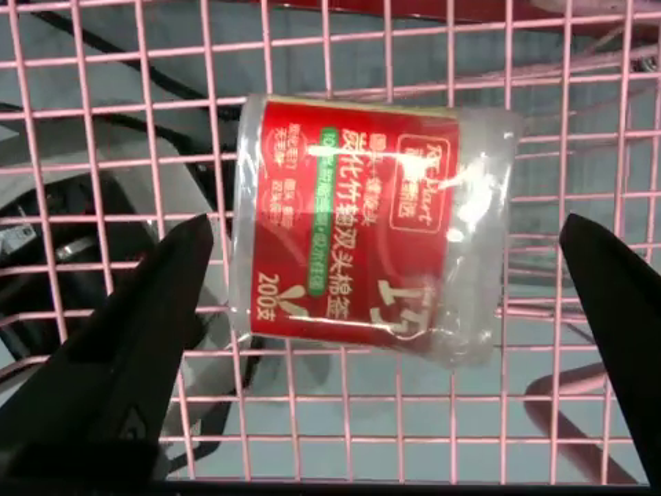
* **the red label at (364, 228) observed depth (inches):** 5.5
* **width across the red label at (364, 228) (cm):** 5.9
